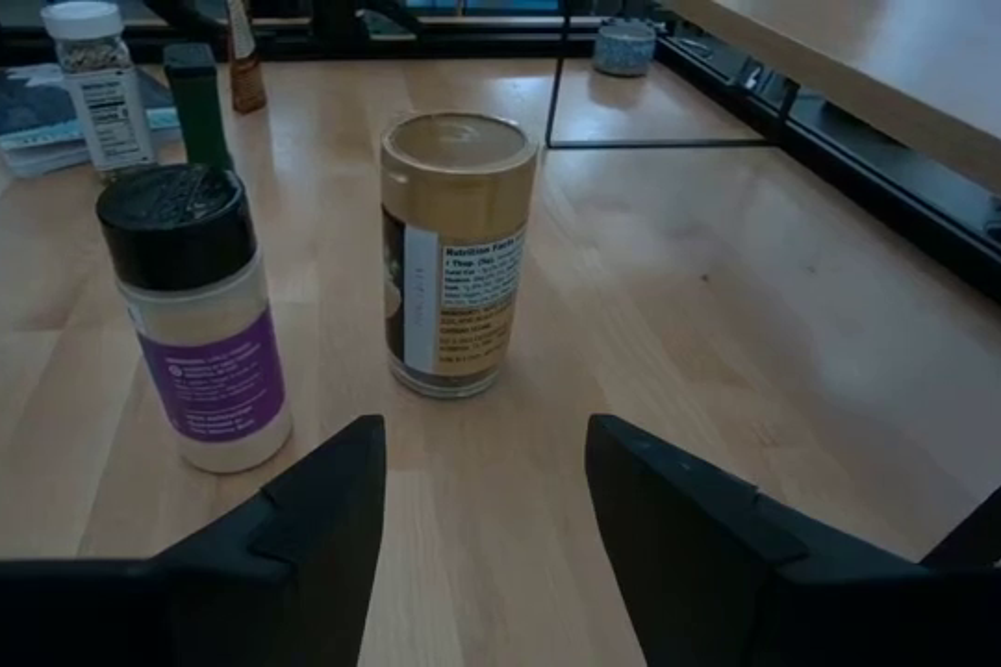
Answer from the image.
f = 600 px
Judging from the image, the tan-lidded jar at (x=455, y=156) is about 4.7 inches long.
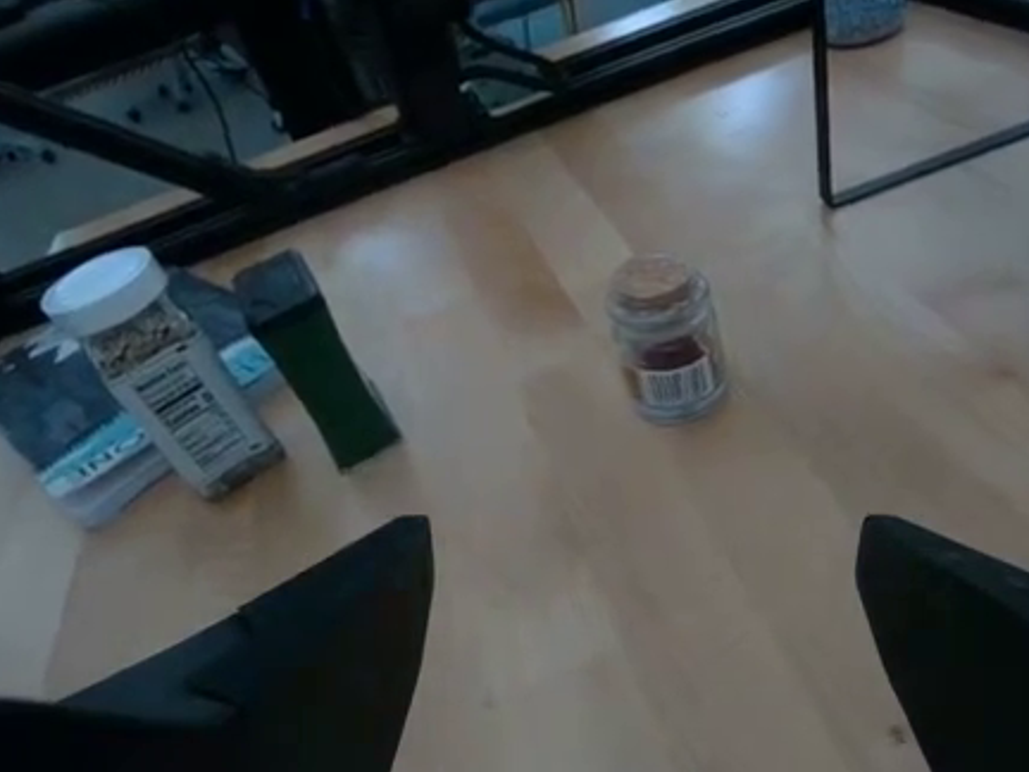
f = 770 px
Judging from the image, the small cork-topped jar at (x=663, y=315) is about 2.6 inches long.
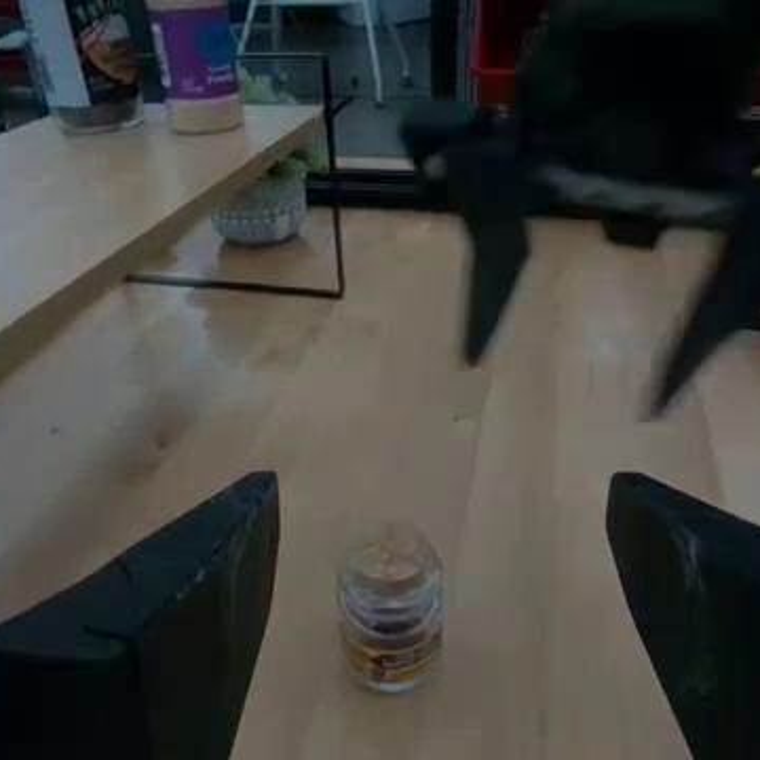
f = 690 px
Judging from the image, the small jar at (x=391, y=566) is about 2.6 inches long.
